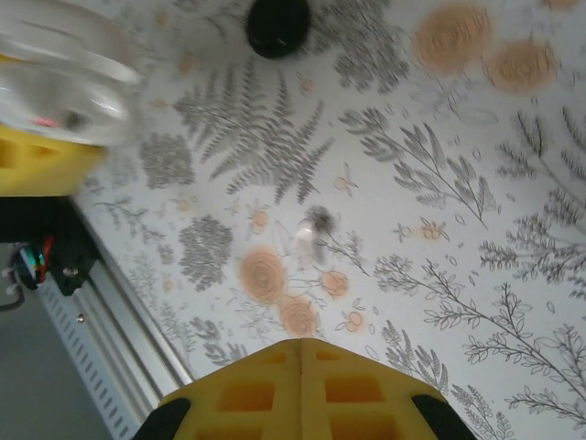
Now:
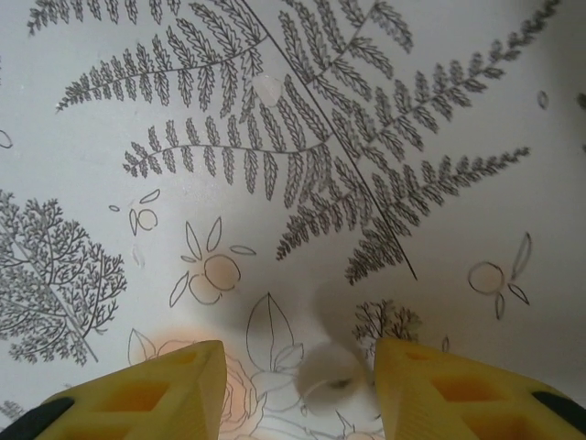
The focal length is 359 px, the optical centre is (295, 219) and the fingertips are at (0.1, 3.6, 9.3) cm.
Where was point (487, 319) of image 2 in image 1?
[347, 198]
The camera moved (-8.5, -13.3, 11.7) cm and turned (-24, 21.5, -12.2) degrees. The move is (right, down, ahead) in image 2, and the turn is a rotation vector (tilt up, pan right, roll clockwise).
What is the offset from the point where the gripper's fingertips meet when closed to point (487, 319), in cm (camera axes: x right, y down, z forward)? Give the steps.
Match in image 1: (347, 198)
Lens distortion: small
With the camera's turn undone = (347, 198) rotated by (24, -21.5, 12.2) degrees = (229, 29)
Parallax in y = 29 - 319 = -290 px
Pixels from centre = 29 - 219 = -190 px
Depth = (focal length × move down - pixels from centre × move ahead) / parallax = (359 × (-13.3) - (-190) × 11.7) / (-290) = (-4774.7 - (-2223)) / (-290) = -2551.7 / (-290) = 8.8 cm
Right of the camera = (x - centre x) × depth / focal length = (487 - 295) × 8.8 / 359 = 4.7 cm
Down from the camera = (y - centre y) × depth / focal length = (319 - 219) × 8.8 / 359 = 2.5 cm
From the fingertips = (right, down, depth) - fingertips = (4.7, 2.5, 8.8) - (0.1, 3.6, 9.3) = (4.6, -1.1, -0.5) cm
Would the fingertips close on that exact spot? maybe
